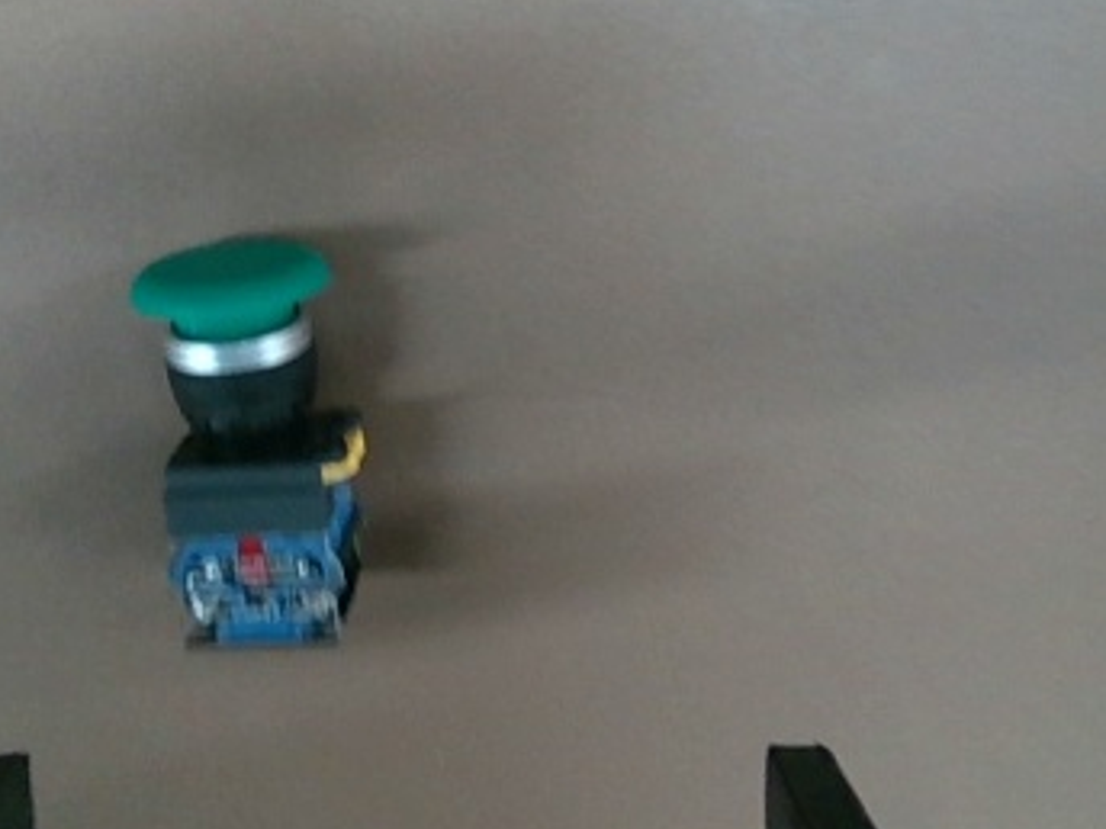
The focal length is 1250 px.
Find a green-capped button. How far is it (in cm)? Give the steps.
Location: (229, 290)
Endpoints: (133, 289), (323, 289)
Size in the image = 323 - 133 = 190 px
Physical size ≈ 4.0 cm
Depth = focal length · physical size / size in the image = 1250 · 4.0 / 190 = 26.3 cm
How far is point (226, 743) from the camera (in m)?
0.30
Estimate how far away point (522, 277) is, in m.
0.27
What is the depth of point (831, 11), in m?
0.25
